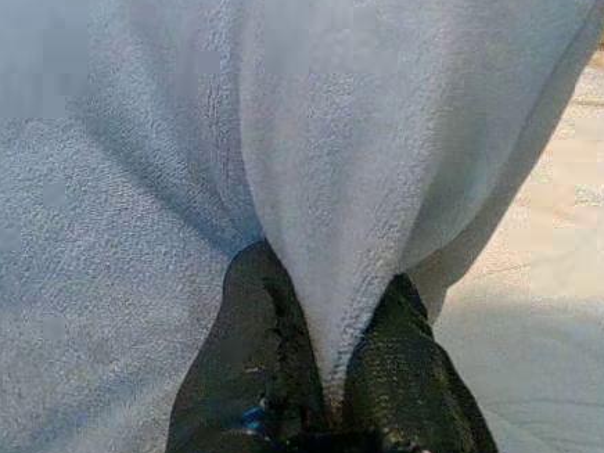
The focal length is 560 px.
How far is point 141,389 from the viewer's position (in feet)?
0.292

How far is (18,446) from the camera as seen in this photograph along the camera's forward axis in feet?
0.269

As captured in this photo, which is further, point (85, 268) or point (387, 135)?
point (85, 268)

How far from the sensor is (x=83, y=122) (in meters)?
0.106

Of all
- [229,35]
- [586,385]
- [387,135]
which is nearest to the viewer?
[387,135]

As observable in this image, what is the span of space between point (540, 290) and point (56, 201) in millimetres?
368

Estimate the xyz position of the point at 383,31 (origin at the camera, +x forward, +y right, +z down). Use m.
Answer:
(0.077, 0.011, -0.026)

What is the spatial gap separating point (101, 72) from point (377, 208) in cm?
6.7

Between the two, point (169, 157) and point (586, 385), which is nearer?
point (169, 157)

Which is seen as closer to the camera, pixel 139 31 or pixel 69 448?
pixel 69 448

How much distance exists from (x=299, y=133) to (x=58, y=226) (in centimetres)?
4.9

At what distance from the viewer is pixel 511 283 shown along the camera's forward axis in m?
0.412

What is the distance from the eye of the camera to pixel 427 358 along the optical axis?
2.62 inches

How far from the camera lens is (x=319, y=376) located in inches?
2.67

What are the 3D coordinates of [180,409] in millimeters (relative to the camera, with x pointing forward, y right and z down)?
(65, -14, 21)

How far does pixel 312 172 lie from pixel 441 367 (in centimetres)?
2.9

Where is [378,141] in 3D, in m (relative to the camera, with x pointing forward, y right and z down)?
(0.071, 0.009, -0.010)

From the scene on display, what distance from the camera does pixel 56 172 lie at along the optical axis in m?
0.102

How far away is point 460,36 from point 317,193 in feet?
0.097

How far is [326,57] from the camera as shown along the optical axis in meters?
0.078

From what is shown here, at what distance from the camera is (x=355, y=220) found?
0.071 meters

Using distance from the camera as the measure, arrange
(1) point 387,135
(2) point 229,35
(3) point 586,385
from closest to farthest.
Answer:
(1) point 387,135
(2) point 229,35
(3) point 586,385

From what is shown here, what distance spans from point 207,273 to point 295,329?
0.034 metres
